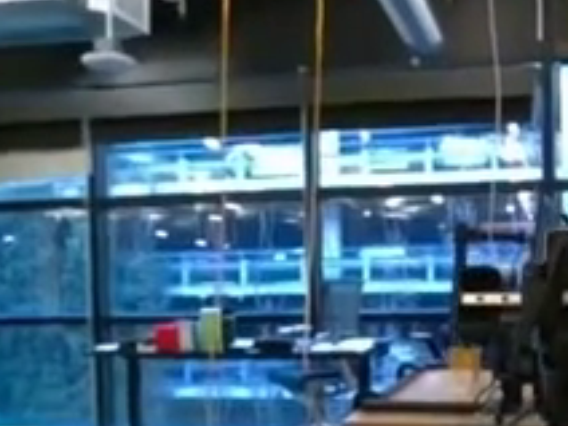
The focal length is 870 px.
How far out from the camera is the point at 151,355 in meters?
4.634

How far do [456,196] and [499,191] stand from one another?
241mm

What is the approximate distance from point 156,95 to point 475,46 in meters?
1.870

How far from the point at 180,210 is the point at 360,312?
4.035 feet

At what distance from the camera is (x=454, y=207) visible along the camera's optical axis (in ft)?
15.853

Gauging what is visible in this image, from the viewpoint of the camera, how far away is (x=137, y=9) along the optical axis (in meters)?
5.284

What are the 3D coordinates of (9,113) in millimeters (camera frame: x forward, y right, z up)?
(5530, -1608, 568)

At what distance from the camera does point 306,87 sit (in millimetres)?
5138

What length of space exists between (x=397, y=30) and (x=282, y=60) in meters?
0.784

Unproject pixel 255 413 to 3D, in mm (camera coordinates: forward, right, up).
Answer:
(4782, -149, -1117)

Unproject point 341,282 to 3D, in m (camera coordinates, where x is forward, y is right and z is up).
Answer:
(4.884, 0.335, -0.397)

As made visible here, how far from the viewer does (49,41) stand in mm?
5436

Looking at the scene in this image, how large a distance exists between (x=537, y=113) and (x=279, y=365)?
199.4cm

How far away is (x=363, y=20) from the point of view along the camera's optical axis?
5111mm

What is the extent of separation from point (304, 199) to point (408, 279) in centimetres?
75.7

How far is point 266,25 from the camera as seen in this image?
5.252m

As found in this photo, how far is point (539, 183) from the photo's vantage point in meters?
4.709

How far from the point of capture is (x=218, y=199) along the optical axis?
5.163m
